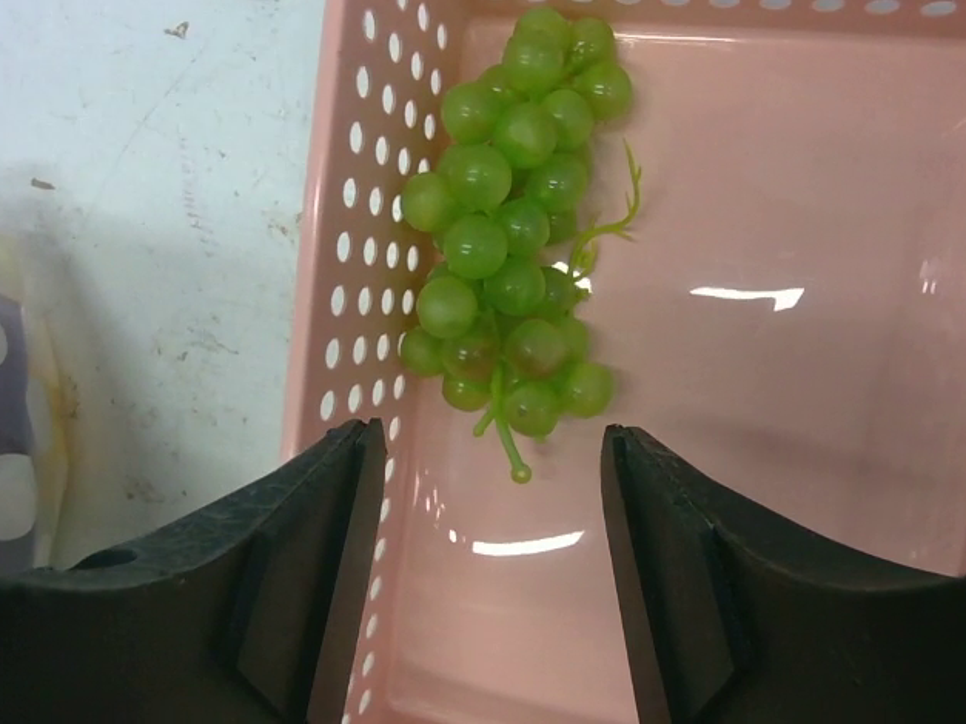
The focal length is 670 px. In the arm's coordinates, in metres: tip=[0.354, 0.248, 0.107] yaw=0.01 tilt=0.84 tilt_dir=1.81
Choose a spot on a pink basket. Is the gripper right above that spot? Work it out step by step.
Pink basket: pixel (874, 308)
Going straight down, the gripper lands at: (539, 400)
Offset right in the image ≈ 0.104 m
Offset up in the image ≈ 0.029 m
Image right, in the arm's axes = (cos(yaw), sin(yaw)) = (cos(0.01), sin(0.01)) = (1.000, 0.010)
Image up, in the arm's axes = (-sin(yaw), cos(yaw)) = (-0.010, 1.000)
Move = offset right × image right + offset up × image up = 0.104 × (1.000, 0.010) + 0.029 × (-0.010, 1.000) = (0.104, 0.030) m
Goal = tip + move = (0.354, 0.248) + (0.104, 0.030) = (0.458, 0.278) m
Distance to move = √(0.104² + 0.030²) = 0.108 m
Lined up (within 0.02 m)? 0.108 ≥ 0.02, so no
